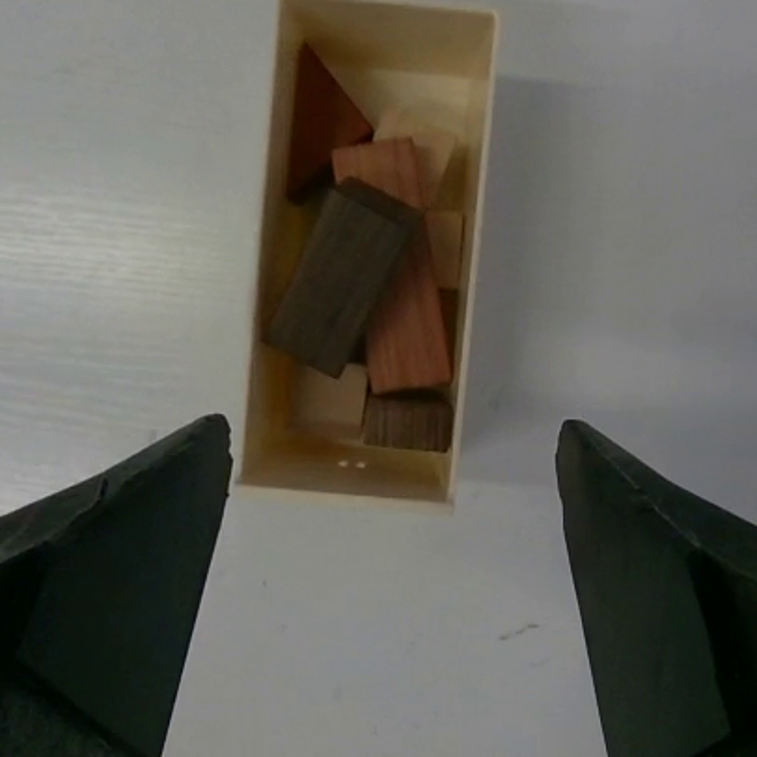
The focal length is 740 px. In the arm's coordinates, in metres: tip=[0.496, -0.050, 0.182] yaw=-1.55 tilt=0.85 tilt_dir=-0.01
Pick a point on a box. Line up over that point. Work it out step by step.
Box: pixel (422, 58)
Going straight down, the gripper lands at: (398, 384)
Offset right in the image ≈ 0.010 m
Offset up in the image ≈ 0.126 m
Image right, in the arm's axes = (cos(yaw), sin(yaw)) = (cos(-1.55), sin(-1.55)) = (0.021, -1.000)
Image up, in the arm's axes = (-sin(yaw), cos(yaw)) = (1.000, 0.021)
Move = offset right × image right + offset up × image up = 0.010 × (0.021, -1.000) + 0.126 × (1.000, 0.021) = (0.126, -0.007) m
Target = tip + move = (0.496, -0.050) + (0.126, -0.007) = (0.622, -0.057) m
Distance to move = √(0.126² + (-0.007)²) = 0.126 m
Lined up before the move (within 0.02 m)? 0.126 ≥ 0.02, so no
